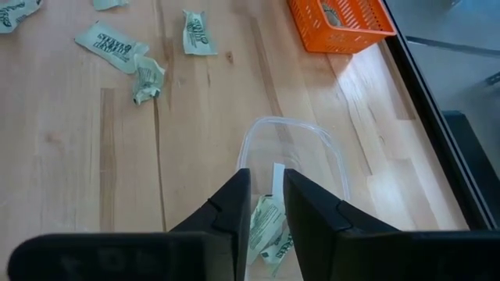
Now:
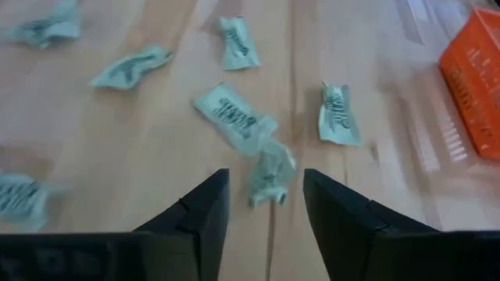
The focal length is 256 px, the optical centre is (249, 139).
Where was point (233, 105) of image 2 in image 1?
[110, 38]
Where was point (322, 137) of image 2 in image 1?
[186, 52]
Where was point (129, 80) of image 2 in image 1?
[7, 26]
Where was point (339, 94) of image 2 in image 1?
[198, 19]
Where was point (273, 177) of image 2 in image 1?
[150, 84]
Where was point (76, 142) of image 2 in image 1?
out of view
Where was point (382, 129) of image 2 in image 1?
[236, 42]
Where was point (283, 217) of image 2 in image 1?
[164, 109]
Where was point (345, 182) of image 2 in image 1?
[208, 81]
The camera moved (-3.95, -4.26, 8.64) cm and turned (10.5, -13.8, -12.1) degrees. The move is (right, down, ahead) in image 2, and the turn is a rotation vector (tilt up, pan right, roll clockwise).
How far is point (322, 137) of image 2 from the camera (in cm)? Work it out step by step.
Same point in image 1: (186, 52)
Lens distortion: small
With the camera's turn undone = (186, 52) rotated by (-10.5, 13.8, 12.1) degrees = (263, 99)
Shift in x = 263 - 322 = -59 px
Pixels from centre = 263 - 249 = 14 px
Depth = (focal length × move right - pixels from centre × move ahead) / shift = (256 × (-3.95) - 14 × 8.64) / (-59) = (-1011.2 - 120.96) / (-59) = -1132.16 / (-59) = 19.2 cm
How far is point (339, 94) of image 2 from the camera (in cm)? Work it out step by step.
Same point in image 1: (198, 19)
Lens distortion: small
With the camera's turn undone = (198, 19) rotated by (-10.5, 13.8, 12.1) degrees = (281, 72)
Shift in x = 281 - 339 = -58 px
Pixels from centre = 281 - 249 = 32 px
Depth = (focal length × move right - pixels from centre × move ahead) / shift = (256 × (-3.95) - 32 × 8.64) / (-58) = (-1011.2 - 276.48) / (-58) = -1287.68 / (-58) = 22.2 cm
